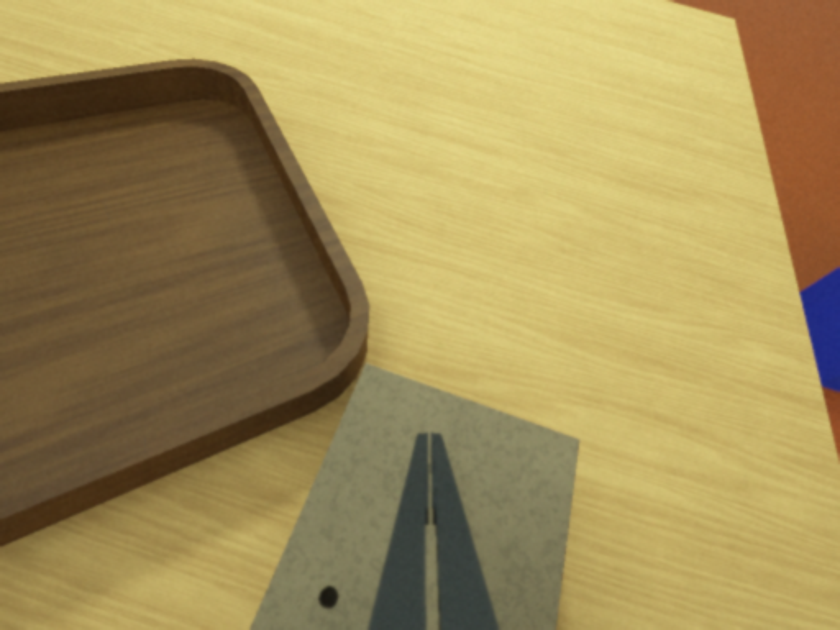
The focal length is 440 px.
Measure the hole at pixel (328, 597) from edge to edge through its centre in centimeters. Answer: 0.6
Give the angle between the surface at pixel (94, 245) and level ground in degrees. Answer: 0
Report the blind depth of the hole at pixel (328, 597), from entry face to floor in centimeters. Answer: 1.1
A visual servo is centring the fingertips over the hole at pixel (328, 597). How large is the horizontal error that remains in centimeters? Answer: 4.7
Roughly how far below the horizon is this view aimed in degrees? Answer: 58
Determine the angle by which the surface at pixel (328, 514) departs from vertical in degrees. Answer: 90
